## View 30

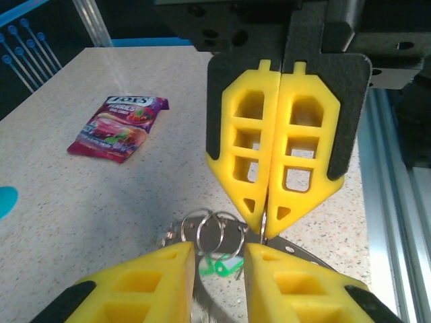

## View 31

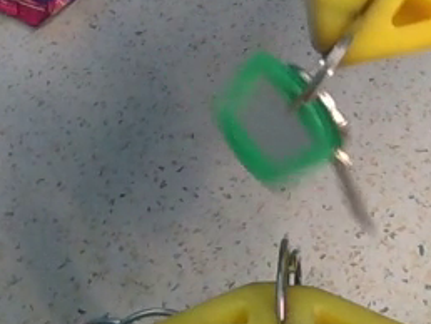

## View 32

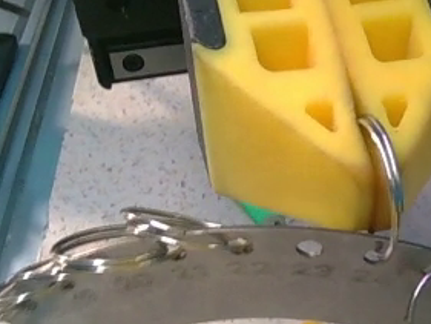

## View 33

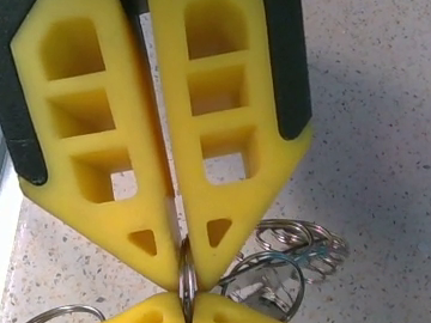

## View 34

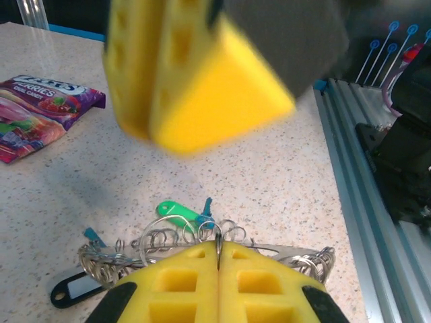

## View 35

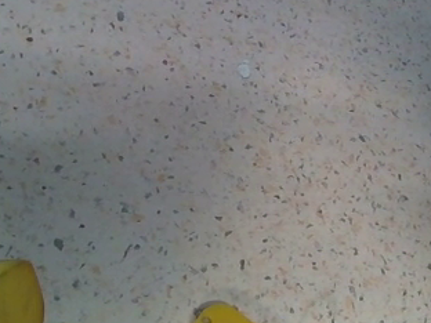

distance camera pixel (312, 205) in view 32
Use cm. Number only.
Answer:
10.1
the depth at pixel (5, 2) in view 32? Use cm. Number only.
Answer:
57.4
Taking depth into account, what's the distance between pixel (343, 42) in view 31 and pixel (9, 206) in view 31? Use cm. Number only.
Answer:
28.4
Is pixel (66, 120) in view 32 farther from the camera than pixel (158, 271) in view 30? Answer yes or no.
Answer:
yes
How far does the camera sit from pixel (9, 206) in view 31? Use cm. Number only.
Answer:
34.5
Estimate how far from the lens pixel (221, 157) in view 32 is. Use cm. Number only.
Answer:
11.0
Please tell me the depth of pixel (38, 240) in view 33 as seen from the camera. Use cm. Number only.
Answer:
30.8
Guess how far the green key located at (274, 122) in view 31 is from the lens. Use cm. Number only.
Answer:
10.6
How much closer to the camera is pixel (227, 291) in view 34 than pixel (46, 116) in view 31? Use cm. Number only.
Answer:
31.2
